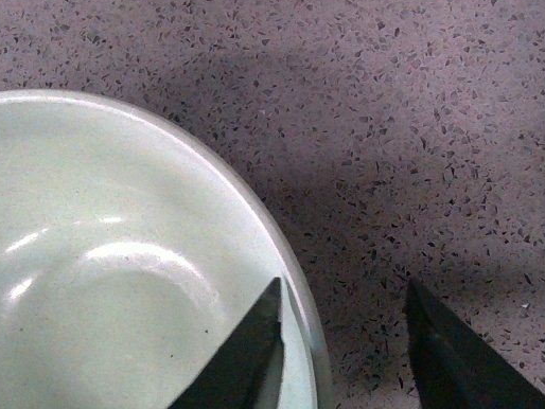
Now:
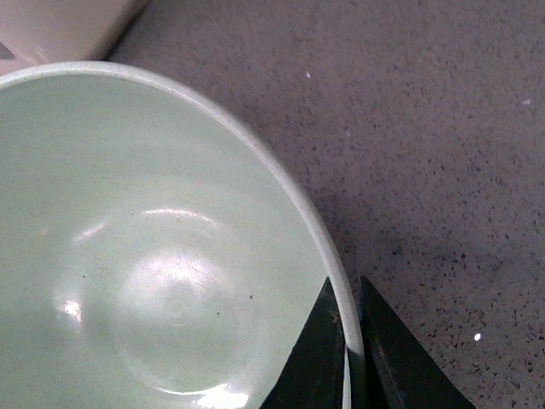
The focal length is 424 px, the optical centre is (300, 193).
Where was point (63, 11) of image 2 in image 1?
out of view
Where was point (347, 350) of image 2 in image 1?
on the gripper
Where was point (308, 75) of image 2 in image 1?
out of view
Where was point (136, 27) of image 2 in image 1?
out of view
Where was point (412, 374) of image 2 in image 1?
on the gripper
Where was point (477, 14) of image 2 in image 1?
out of view
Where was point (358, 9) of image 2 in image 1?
out of view
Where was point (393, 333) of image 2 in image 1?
on the gripper
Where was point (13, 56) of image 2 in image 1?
out of view
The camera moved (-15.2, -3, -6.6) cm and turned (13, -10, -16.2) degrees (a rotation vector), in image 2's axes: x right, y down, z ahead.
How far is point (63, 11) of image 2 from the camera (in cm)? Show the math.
Same point in image 1: out of view, so can't triangulate
Depth ≈ 30.3 cm
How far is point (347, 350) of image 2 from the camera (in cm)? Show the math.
Same point in image 1: it moves with the camera, so can't triangulate
Depth ≈ 8.1 cm
